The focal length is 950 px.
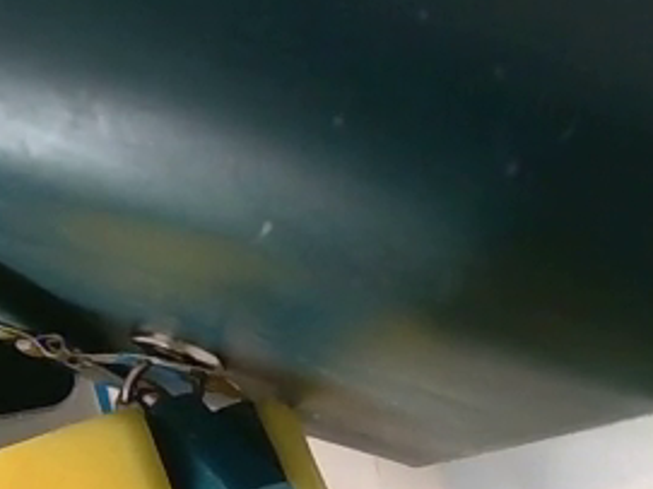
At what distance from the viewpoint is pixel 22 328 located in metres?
0.112

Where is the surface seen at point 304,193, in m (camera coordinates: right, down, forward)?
(-0.001, -0.002, 0.049)

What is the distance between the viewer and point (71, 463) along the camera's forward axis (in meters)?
0.109

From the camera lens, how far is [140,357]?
11.6cm

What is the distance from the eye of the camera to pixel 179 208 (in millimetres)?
52

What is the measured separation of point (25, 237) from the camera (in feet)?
0.224

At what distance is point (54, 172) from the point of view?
5.2 centimetres

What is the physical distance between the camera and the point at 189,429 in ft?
0.353

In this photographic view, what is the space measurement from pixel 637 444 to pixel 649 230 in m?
0.203

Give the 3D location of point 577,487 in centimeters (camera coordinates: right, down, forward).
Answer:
(7.5, 7.2, 27.4)

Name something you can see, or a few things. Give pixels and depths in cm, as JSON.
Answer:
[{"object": "box", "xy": [295, 56], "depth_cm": 4.6}]

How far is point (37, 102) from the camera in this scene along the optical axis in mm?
48
